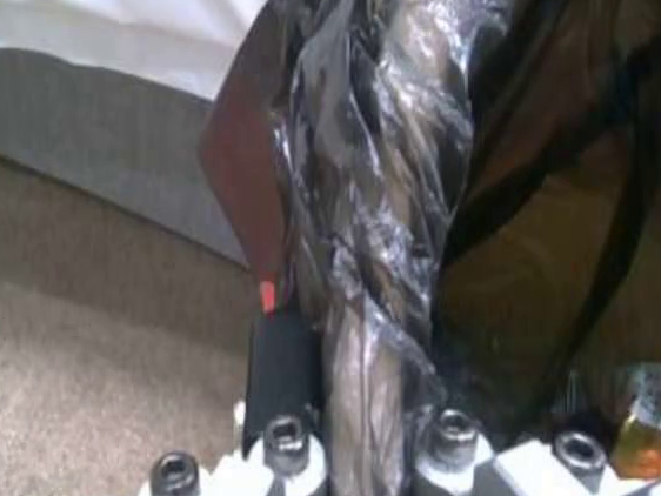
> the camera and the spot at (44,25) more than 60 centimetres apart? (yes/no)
no
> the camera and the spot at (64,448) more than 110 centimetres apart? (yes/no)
no
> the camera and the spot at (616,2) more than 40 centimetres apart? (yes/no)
no
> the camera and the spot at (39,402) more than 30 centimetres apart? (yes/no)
yes
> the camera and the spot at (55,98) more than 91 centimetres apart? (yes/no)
no
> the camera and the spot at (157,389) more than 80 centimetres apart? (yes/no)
no
